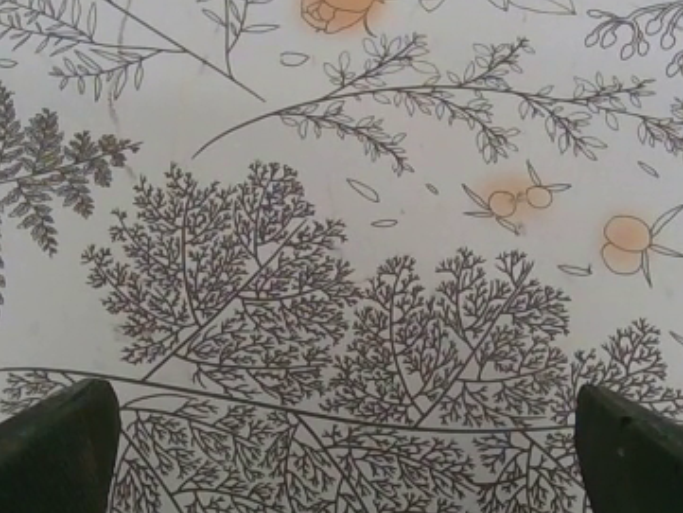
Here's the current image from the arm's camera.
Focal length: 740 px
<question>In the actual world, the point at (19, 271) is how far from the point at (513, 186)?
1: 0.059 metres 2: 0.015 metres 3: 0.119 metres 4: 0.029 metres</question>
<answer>3: 0.119 metres</answer>
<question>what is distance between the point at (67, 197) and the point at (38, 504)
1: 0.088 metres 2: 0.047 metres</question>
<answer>1: 0.088 metres</answer>
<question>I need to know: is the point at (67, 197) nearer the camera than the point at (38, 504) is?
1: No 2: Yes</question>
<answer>1: No</answer>
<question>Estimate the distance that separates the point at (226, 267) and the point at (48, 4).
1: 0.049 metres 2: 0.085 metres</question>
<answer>2: 0.085 metres</answer>
